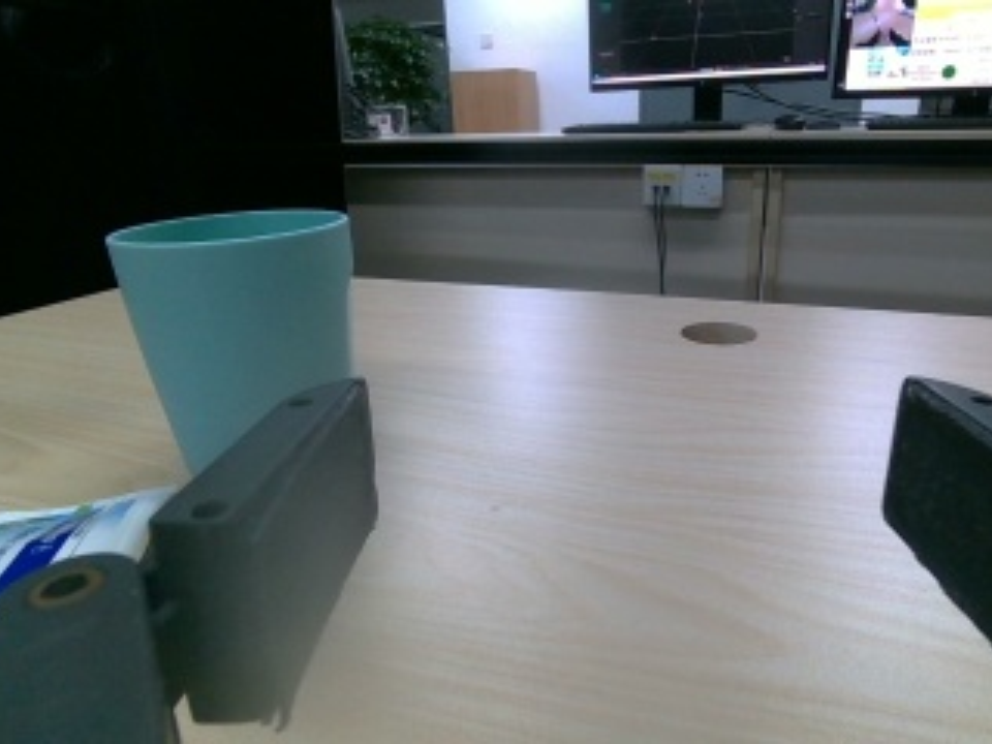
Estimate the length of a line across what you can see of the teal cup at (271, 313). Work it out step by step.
Physical size ≈ 7.7 cm
Edges: (142, 356), (348, 288)
Size in the image = √((348 − 142)² + (356 − 288)²) = 217 px
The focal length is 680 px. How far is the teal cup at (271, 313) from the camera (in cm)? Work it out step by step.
Distance from the camera = focal length × physical size ÷ size in the image = 680 × 7.7 ÷ 217 = 24.1 cm
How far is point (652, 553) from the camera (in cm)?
22.2
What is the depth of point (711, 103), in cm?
175.3
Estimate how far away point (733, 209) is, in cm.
141.6
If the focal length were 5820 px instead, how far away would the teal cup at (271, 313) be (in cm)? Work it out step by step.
Distance from the camera = focal length × physical size ÷ size in the image = 5820 × 7.7 ÷ 217 = 206.5 cm
